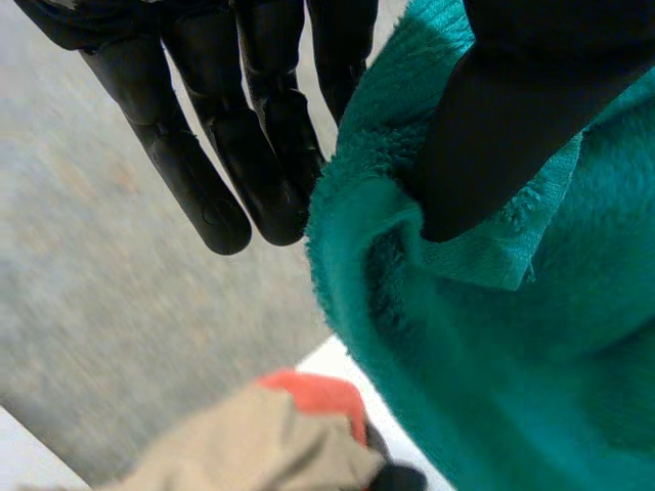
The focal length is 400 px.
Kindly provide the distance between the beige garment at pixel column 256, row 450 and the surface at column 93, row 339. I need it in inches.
Between the beige garment at pixel column 256, row 450 and the surface at column 93, row 339, the distance is 15.5 inches.
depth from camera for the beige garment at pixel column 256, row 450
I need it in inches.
Looking through the camera, the beige garment at pixel column 256, row 450 is about 12.2 inches away.
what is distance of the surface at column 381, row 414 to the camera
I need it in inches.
Judging by eye, the surface at column 381, row 414 is 17.4 inches from the camera.
